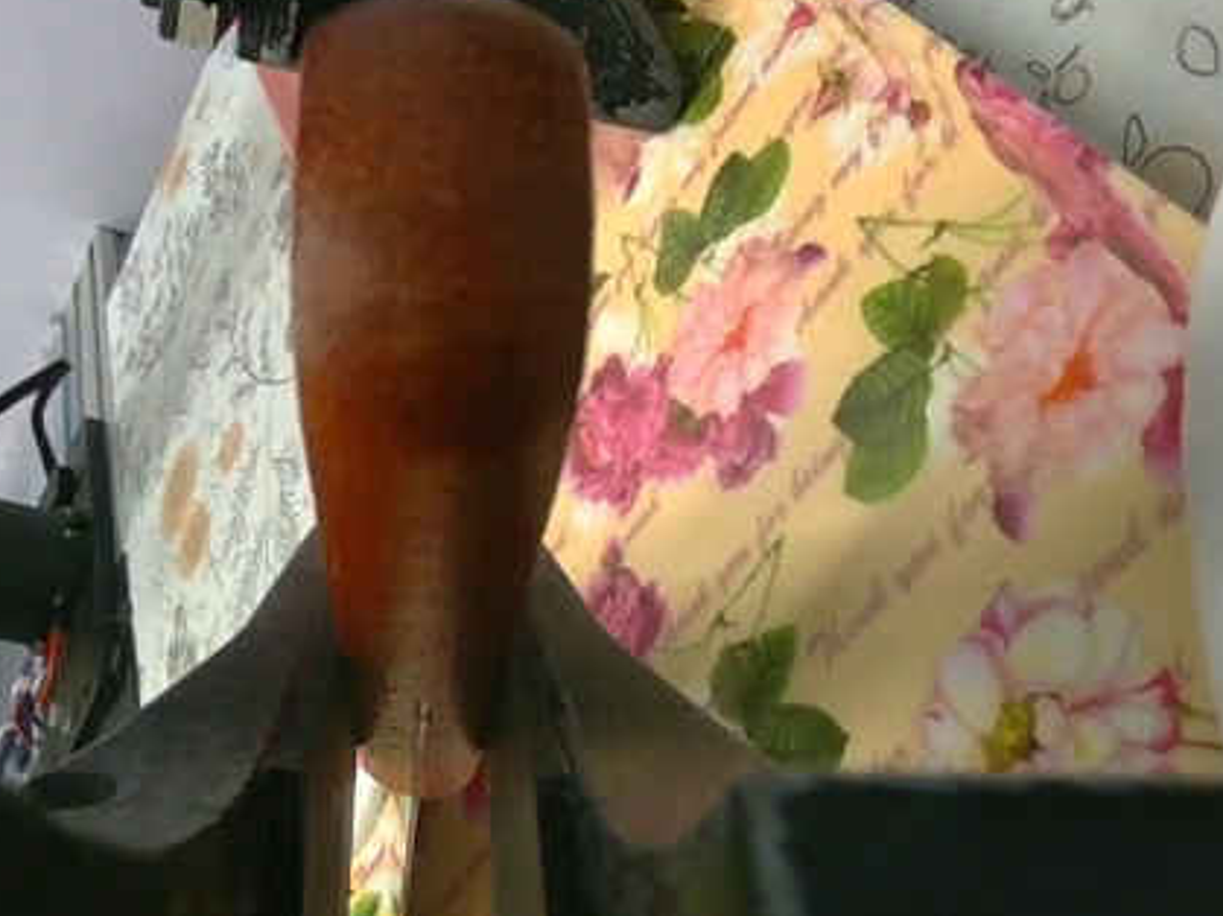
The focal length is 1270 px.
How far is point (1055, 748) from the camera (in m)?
0.147
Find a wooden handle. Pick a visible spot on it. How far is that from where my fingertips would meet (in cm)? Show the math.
Where the fingertips would meet: at (425, 546), depth: about 14.9 cm
Wooden handle: at (442, 208), depth: about 5.9 cm
Forward = object depth - fingertip depth = 5.9 - 14.9 = -9.0 cm
Right of the fingertips: about 0.1 cm
Down from the fingertips: about -2.7 cm
Total distance = sqrt(forward^2 + right^2 + down^2) = sqrt((-9.0)^2 + 0.1^2 + (-2.7)^2) = 9.4 cm
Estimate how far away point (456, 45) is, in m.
0.061
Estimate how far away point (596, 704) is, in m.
0.089
